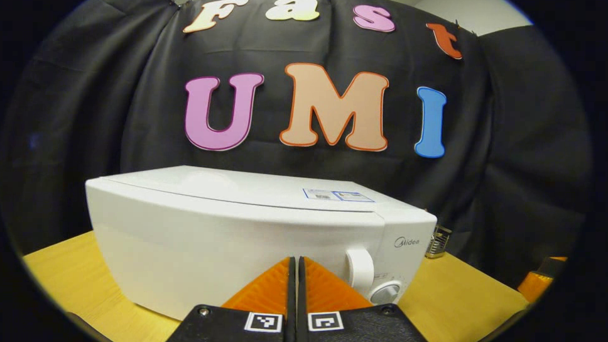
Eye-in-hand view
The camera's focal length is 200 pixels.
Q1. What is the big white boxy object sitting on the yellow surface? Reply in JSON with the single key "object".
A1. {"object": "microwave"}

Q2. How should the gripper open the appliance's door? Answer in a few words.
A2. Grasp the handle and pull gently.

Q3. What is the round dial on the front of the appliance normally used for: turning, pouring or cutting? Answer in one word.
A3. Turning

Q4. Is the camera closer to the spot at pixel <235, 139> than to the round knob at <388, 292>? (Y/N)
A4. N

